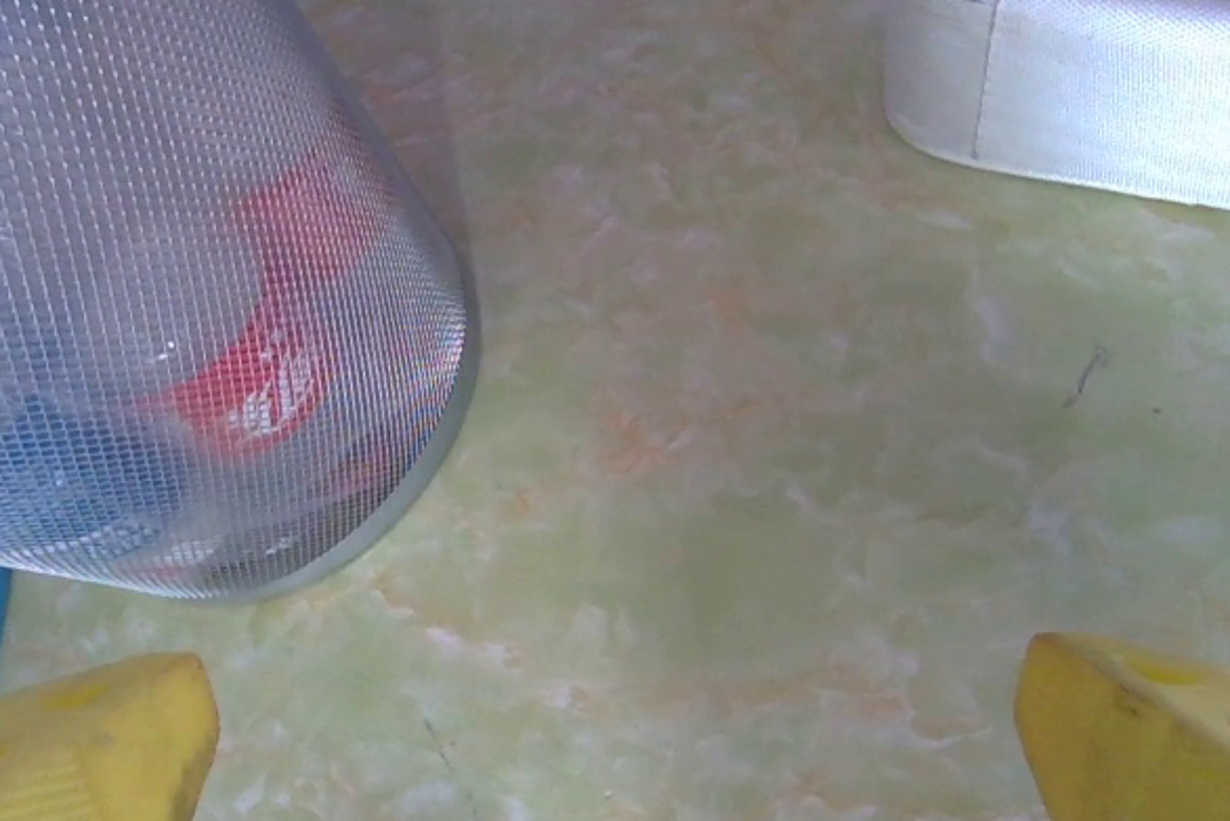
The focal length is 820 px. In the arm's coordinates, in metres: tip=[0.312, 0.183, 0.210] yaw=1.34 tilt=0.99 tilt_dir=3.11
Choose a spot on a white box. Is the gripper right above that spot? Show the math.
White box: at (1075, 17)
Where the gripper would land: (797, 781)
Offset right in the image ≈ 0.123 m
Offset up in the image ≈ 0.205 m
Image right, in the arm's axes = (cos(yaw), sin(yaw)) = (cos(1.34), sin(1.34)) = (0.229, 0.973)
Image up, in the arm's axes = (-sin(yaw), cos(yaw)) = (-0.973, 0.229)
Move = offset right * image right + offset up * image up = 0.123 * (0.229, 0.973) + 0.205 * (-0.973, 0.229) = (-0.171, 0.167) m
Target = tip + move = (0.312, 0.183) + (-0.171, 0.167) = (0.141, 0.350) m
Distance to move = sqrt((-0.171)^2 + 0.167^2) = 0.239 m
Lined up (within 0.02 m)? 0.239 >= 0.02, so no
